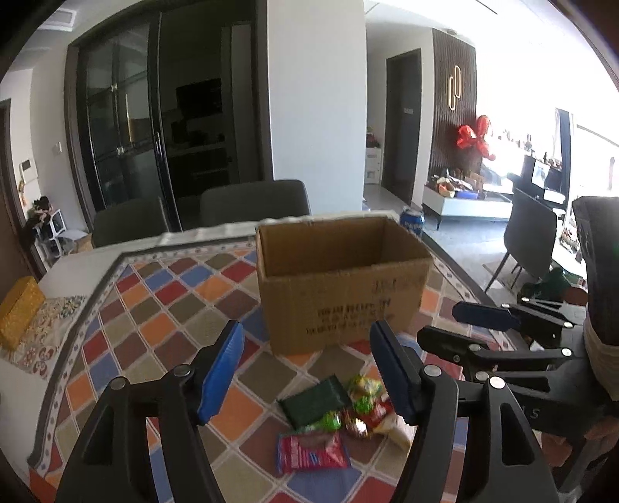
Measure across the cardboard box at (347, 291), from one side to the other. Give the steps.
Actual size ~ 19.8 cm
Edge pixels: (341, 218), (351, 341)
Apparent size = sqrt((351 - 341)**2 + (341 - 218)**2) = 123 px
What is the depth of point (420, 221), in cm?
51.2
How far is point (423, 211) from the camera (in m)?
2.490
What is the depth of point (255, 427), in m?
0.248
